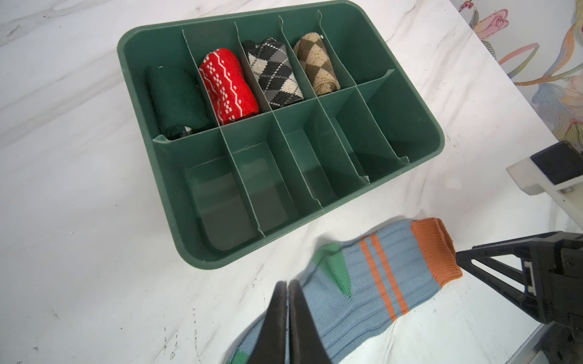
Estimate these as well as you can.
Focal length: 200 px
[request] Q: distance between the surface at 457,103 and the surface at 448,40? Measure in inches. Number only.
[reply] 6.4
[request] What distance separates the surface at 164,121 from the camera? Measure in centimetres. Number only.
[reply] 21.5
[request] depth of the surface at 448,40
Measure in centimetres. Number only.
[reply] 45.3
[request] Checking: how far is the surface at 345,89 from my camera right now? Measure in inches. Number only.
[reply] 10.1
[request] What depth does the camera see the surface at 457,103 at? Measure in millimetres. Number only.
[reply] 396
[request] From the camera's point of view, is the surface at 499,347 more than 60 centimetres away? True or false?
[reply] false
